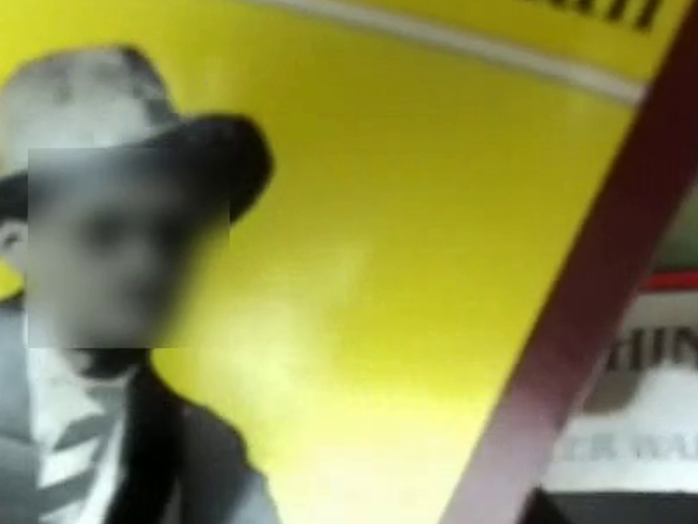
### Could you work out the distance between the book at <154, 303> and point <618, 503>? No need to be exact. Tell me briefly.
About 0.08 m, straight-line.

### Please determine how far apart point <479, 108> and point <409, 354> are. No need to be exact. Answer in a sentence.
I'd say 0.03 m.

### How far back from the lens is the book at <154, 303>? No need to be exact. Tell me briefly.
0.14 m, roughly.

